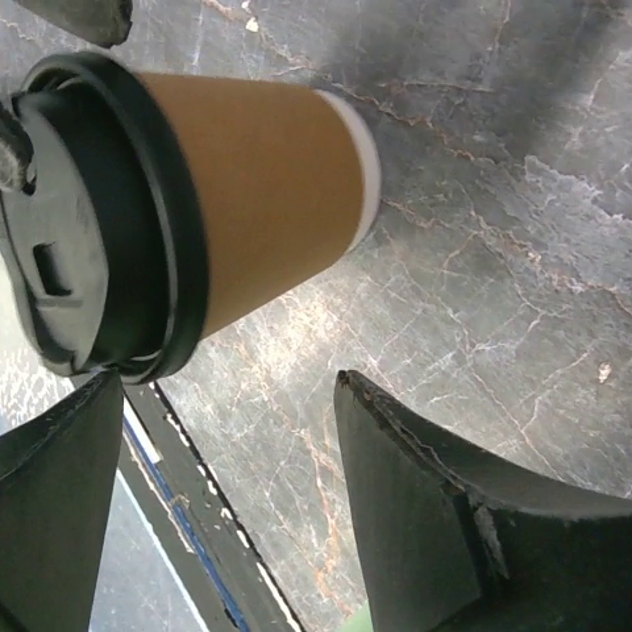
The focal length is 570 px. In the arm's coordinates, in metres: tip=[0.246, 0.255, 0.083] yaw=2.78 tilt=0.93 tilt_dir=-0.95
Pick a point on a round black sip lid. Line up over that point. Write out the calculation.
Round black sip lid: at (99, 236)
Going straight down, the gripper lands at: (395, 304)
Gap right in the image ≈ -0.004 m
Gap up in the image ≈ 0.044 m
Image right, in the arm's axes = (cos(yaw), sin(yaw)) = (cos(2.78), sin(2.78)) = (-0.935, 0.354)
Image up, in the arm's axes = (-sin(yaw), cos(yaw)) = (-0.354, -0.935)
Move = gap right × image right + gap up × image up = -0.004 × (-0.935, 0.354) + 0.044 × (-0.354, -0.935) = (-0.012, -0.043) m
Goal = tip + move = (0.246, 0.255) + (-0.012, -0.043) = (0.234, 0.212) m
Length of the move = √((-0.012)² + (-0.043)²) = 0.045 m
Lined up before the move (within 0.02 m)? 0.045 ≥ 0.02, so no
